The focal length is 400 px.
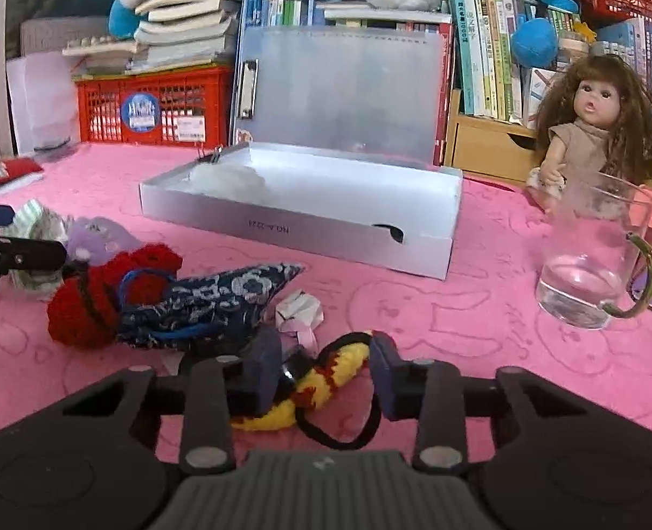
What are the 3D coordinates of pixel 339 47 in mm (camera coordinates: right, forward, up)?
(21, 550, 332)

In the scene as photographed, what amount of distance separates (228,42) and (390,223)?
0.434m

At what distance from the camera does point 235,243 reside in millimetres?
333

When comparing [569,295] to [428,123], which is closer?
[569,295]

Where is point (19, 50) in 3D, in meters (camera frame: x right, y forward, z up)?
(-0.603, 0.525, 0.410)

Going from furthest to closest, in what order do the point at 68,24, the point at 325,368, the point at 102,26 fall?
the point at 102,26 → the point at 68,24 → the point at 325,368

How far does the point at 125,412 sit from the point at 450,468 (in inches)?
2.30

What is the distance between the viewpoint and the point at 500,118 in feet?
1.908

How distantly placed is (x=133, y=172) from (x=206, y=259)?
0.992ft

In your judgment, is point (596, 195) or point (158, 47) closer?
point (596, 195)

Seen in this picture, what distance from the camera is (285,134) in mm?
610

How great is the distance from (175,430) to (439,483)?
0.490 ft

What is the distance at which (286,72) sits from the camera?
578 millimetres

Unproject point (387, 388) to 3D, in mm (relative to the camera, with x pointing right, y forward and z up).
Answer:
(15, 96, -31)

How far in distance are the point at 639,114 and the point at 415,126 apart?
1.081ft

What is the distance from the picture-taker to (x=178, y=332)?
17.6cm

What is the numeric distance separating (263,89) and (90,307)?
498 millimetres

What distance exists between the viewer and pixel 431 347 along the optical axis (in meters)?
0.230

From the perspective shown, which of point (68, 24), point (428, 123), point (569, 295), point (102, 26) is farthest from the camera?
point (102, 26)

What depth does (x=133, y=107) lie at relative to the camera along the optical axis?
668 mm

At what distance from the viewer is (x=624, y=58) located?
42.1 cm

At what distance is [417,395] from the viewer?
90 millimetres

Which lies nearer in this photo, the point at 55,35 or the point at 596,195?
the point at 596,195
